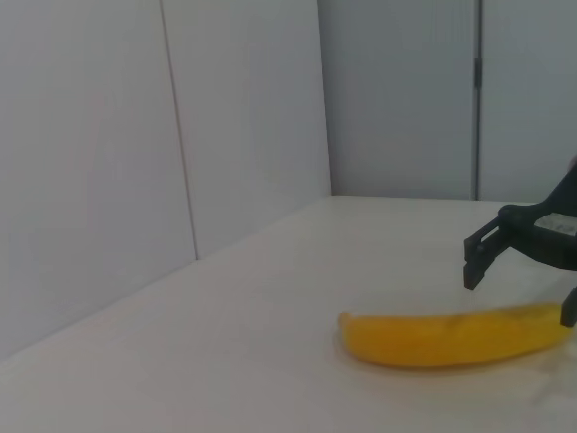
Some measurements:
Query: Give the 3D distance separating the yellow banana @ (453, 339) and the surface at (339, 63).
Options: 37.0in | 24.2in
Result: 24.2in
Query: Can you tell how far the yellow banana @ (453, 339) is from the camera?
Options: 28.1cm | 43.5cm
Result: 43.5cm
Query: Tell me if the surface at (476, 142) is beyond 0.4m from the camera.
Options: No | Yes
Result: Yes
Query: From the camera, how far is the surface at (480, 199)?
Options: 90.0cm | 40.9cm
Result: 90.0cm
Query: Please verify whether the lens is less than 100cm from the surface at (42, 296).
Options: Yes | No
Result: Yes
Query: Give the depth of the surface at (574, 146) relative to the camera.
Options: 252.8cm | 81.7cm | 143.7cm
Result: 81.7cm
